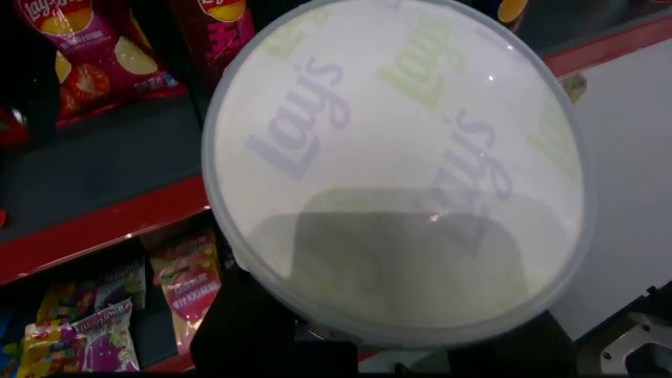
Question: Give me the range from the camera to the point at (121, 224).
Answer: That's 35.0 centimetres.

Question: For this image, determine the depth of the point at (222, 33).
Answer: Maybe 30.3 centimetres.

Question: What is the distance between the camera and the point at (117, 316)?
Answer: Approximately 66.1 centimetres.

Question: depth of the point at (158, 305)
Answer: It's about 70.4 centimetres away.

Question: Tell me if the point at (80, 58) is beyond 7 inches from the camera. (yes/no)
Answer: Yes.

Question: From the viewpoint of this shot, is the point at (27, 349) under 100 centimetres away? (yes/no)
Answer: Yes.

